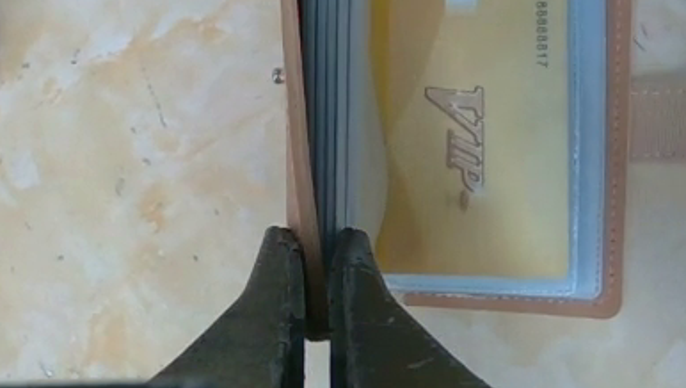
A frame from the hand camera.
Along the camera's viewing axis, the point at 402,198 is 212 millimetres out.
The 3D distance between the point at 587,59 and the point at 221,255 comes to 125 millimetres.
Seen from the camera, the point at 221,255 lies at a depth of 246 millimetres.
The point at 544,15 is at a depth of 203 millimetres.
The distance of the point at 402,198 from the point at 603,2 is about 75 millimetres.
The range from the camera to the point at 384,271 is 213 millimetres.
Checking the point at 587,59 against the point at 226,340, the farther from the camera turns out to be the point at 587,59.
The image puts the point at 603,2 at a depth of 203 millimetres.
